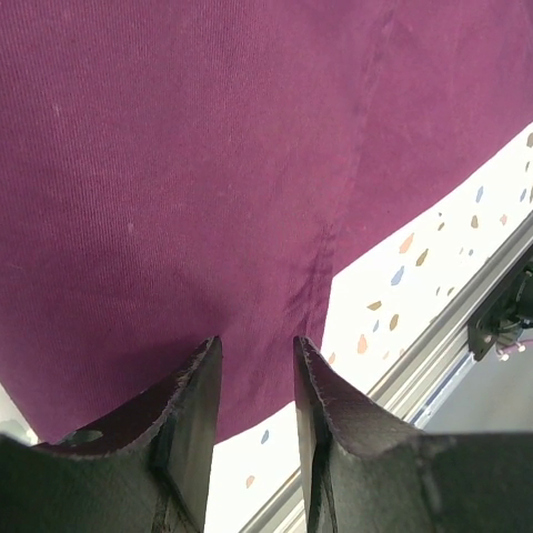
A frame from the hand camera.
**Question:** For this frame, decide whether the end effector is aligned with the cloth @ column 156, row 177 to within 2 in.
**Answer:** nope

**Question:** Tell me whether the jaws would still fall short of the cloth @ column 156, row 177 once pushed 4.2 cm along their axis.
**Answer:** nope

